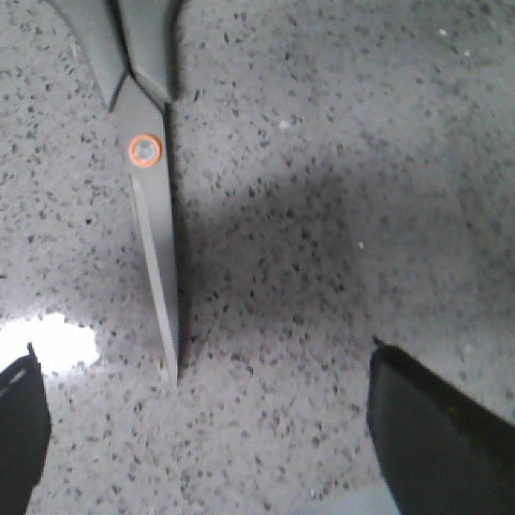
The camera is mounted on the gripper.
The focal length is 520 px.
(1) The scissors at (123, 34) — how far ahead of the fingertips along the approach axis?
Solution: 9.0 cm
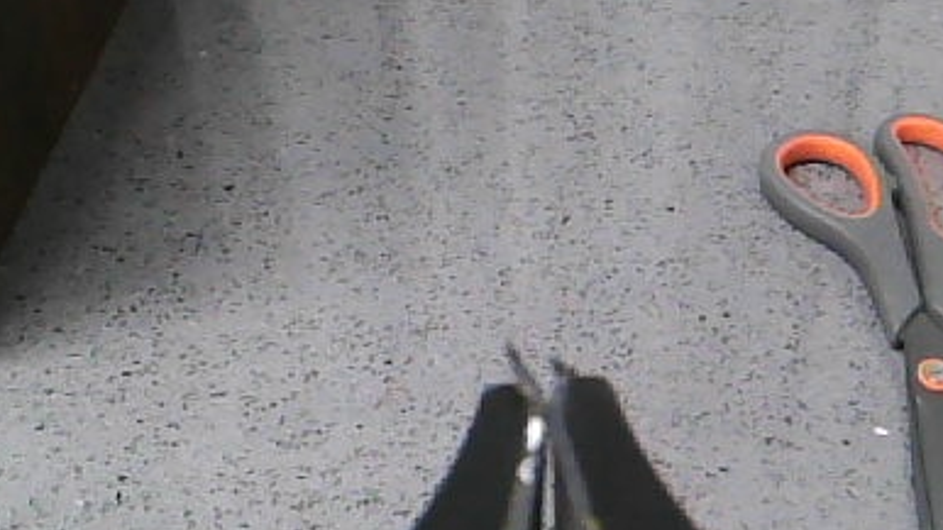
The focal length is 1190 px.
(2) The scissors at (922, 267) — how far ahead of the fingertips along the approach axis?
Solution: 22.4 cm
